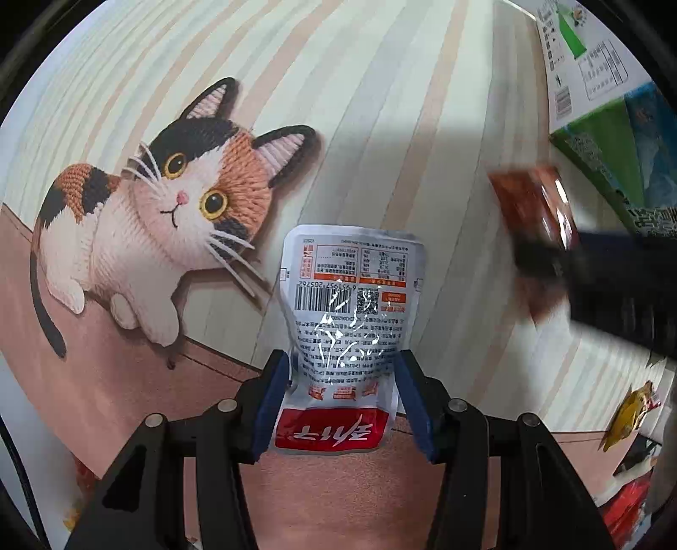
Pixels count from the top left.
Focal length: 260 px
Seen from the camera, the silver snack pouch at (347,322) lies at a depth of 11.0cm.
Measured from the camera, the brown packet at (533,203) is 10.5cm away.
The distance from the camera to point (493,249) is 11.6cm.
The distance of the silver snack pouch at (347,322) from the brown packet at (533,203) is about 11.7cm.
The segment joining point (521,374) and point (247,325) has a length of 15.9cm.
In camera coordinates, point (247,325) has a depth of 11.6cm.
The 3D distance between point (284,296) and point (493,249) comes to 10.6cm.
